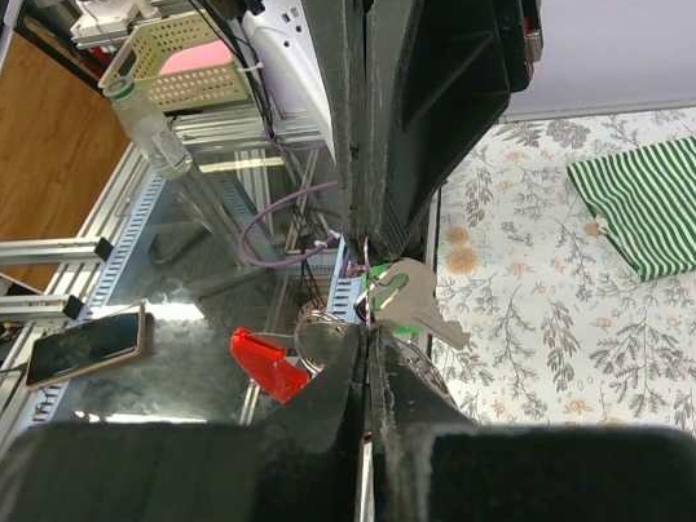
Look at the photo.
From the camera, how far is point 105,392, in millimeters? 647 mm
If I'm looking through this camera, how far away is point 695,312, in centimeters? 51 cm
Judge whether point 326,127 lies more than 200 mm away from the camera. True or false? true
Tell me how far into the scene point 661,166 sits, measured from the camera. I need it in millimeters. 619 mm
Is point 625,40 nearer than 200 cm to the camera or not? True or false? true
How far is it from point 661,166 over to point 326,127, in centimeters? 43 cm
